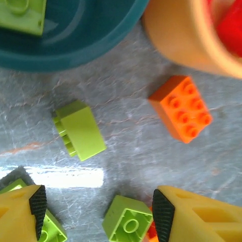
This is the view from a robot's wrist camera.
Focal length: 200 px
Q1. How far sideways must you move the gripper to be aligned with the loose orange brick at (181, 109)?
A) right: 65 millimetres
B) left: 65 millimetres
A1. A

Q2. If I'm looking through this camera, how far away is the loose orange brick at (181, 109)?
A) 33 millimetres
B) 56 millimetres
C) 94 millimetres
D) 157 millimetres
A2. D

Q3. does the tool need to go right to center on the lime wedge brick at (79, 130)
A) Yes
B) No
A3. B

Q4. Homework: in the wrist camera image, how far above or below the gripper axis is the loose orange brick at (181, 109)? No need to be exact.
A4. Up: 12 millimetres

